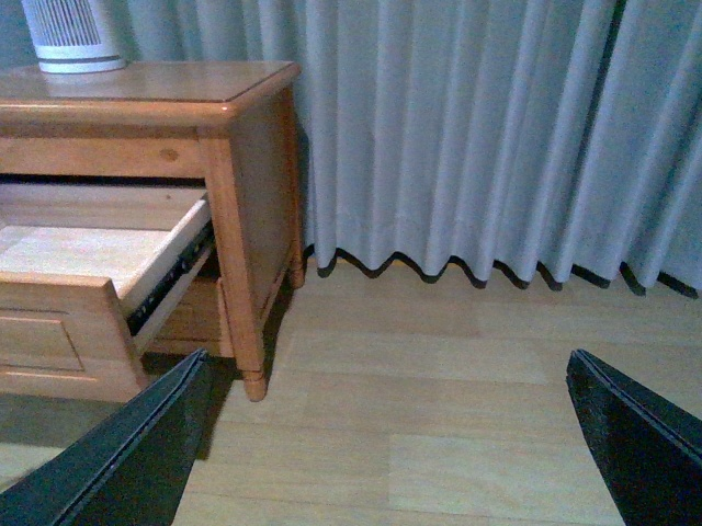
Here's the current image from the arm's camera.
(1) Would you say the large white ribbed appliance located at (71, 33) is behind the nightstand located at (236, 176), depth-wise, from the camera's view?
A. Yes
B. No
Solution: A. Yes
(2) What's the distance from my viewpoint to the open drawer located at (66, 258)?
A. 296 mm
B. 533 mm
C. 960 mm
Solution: B. 533 mm
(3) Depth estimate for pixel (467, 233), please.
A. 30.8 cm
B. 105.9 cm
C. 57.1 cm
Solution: B. 105.9 cm
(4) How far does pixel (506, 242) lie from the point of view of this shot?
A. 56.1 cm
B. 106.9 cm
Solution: B. 106.9 cm
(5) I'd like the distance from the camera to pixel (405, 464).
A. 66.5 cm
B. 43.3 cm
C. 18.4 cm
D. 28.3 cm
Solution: A. 66.5 cm
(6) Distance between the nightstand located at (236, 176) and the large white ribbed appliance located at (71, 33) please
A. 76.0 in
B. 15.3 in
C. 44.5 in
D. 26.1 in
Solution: B. 15.3 in
